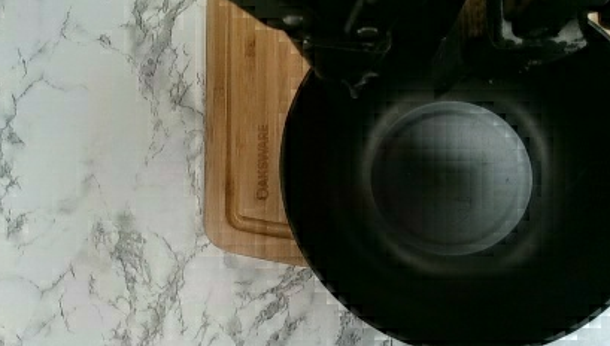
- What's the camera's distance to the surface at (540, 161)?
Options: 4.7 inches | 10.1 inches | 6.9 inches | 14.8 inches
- 10.1 inches
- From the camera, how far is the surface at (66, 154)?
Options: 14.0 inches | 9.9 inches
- 14.0 inches
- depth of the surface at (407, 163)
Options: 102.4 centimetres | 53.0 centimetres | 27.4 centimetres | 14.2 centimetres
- 27.4 centimetres
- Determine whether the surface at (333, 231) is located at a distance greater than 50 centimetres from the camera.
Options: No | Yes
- No
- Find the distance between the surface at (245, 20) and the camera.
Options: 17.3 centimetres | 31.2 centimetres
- 31.2 centimetres
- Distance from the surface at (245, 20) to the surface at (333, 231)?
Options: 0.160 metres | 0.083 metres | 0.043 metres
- 0.160 metres
